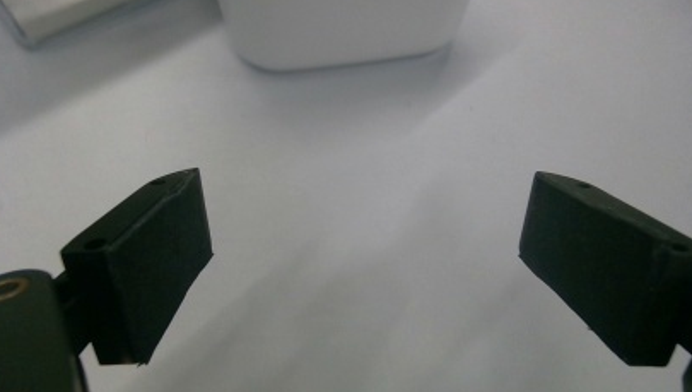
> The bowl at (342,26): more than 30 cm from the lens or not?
No
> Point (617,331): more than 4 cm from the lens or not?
Yes
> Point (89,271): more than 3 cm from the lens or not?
Yes
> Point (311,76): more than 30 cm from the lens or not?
No
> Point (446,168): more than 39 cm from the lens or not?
No
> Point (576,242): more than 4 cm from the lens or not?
Yes
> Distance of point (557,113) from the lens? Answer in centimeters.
17.6
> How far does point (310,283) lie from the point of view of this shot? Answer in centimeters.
13.0
